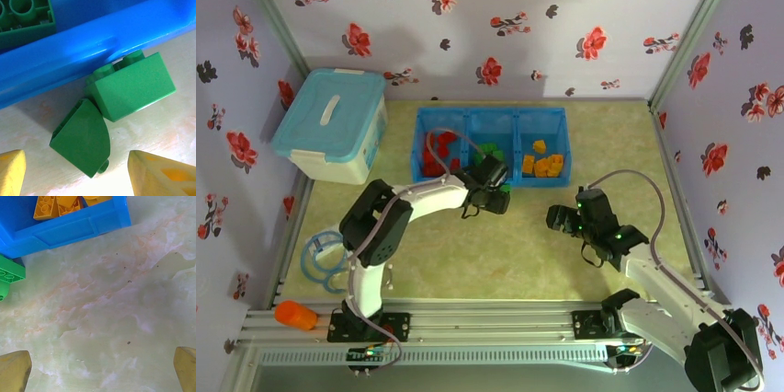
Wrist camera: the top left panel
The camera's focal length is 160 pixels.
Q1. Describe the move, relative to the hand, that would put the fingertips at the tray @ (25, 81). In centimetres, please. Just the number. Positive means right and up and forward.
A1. -1.9, 4.8, -1.3

